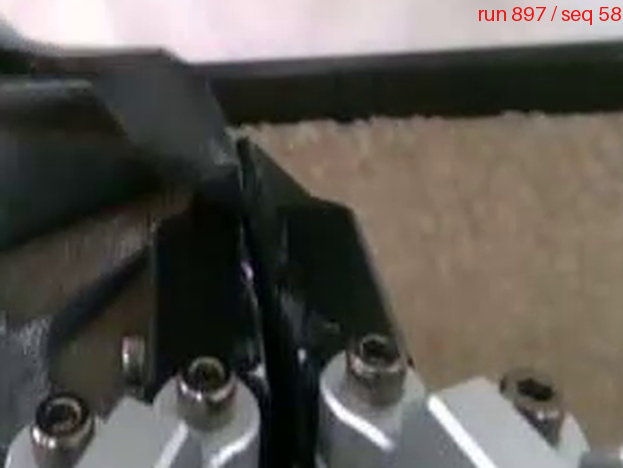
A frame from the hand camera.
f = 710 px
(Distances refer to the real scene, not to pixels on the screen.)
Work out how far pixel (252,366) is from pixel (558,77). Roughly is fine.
about 48 cm
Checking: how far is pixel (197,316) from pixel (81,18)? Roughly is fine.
about 45 cm
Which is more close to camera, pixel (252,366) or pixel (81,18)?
pixel (252,366)
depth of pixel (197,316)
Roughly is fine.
about 10 cm
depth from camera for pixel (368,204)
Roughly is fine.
about 54 cm
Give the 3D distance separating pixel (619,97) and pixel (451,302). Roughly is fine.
about 16 cm
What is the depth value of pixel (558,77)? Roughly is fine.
about 53 cm
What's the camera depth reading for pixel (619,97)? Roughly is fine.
about 54 cm
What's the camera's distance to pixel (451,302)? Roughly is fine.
about 51 cm
